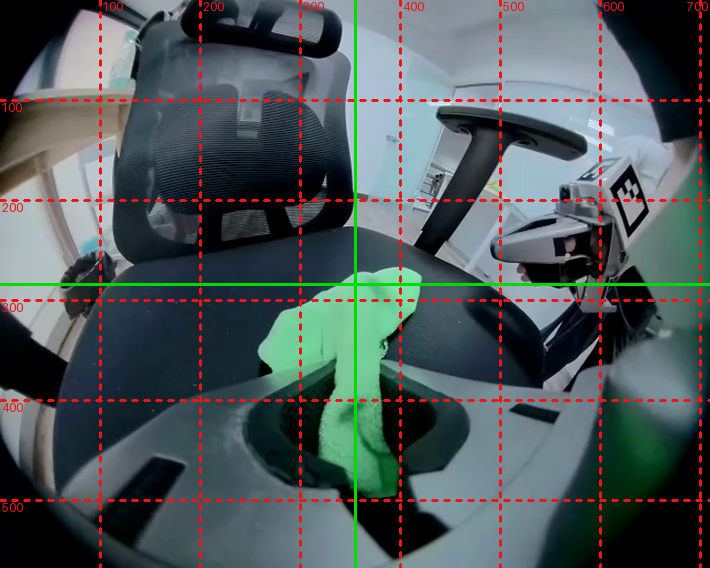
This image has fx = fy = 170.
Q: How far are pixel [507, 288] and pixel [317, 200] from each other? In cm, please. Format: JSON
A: {"answer_cm": 208.8}
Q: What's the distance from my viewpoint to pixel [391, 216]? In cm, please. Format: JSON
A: {"answer_cm": 225.3}
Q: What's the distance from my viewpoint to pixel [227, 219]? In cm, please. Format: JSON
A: {"answer_cm": 26.6}
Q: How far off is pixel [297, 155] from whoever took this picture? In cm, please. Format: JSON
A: {"answer_cm": 27.2}
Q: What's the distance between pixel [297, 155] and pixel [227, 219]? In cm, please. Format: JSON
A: {"answer_cm": 18.3}
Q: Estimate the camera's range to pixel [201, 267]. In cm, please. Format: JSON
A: {"answer_cm": 16.9}
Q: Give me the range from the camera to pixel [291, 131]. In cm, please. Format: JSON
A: {"answer_cm": 24.4}
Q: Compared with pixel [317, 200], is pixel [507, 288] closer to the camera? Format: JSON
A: {"answer": false}
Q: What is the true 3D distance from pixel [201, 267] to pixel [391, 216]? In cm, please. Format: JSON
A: {"answer_cm": 237.6}
